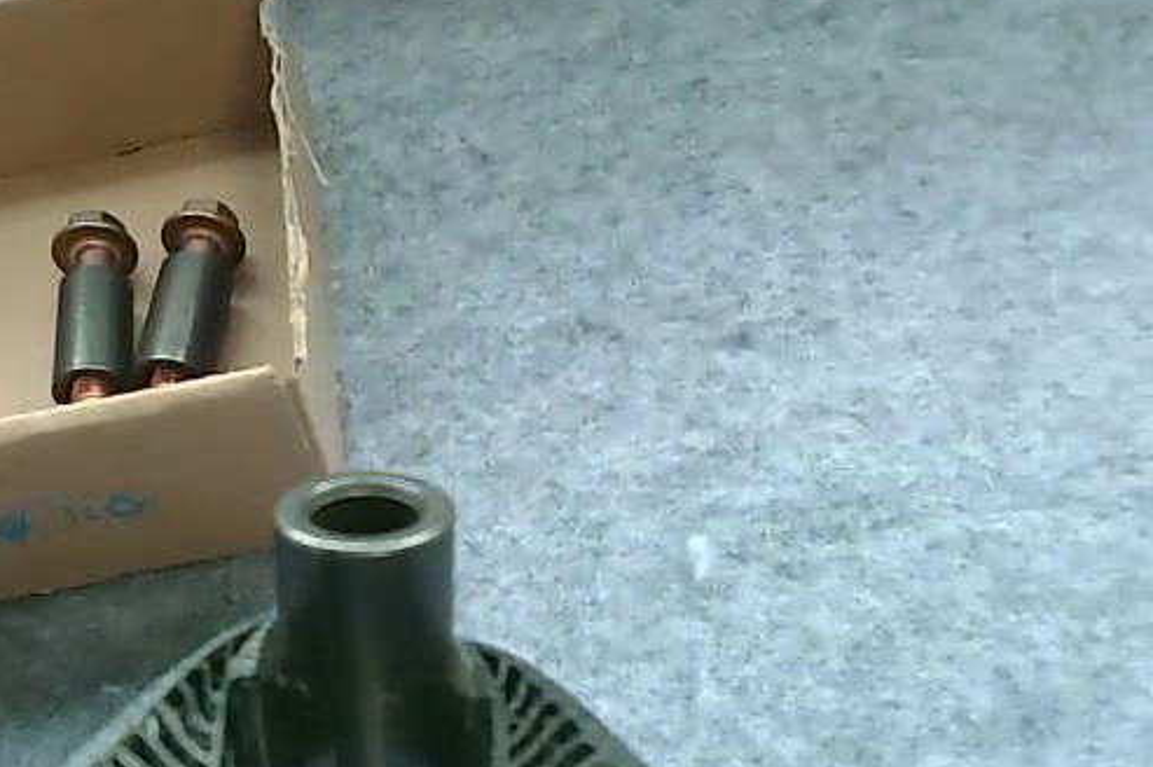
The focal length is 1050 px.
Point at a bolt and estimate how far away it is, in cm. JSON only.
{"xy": [94, 253], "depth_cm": 26.1}
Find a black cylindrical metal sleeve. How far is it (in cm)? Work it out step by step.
Location: (94, 300)
Edges: (58, 330), (132, 334)
Span in the image = √((132 - 58)² + (334 - 330)²) = 74 px
Actual span ≈ 1.7 cm
Depth = focal length × actual span / span in the image = 1050 × 1.7 / 74 = 24.1 cm
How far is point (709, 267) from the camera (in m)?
0.246
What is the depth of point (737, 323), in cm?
23.5
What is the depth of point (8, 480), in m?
0.190
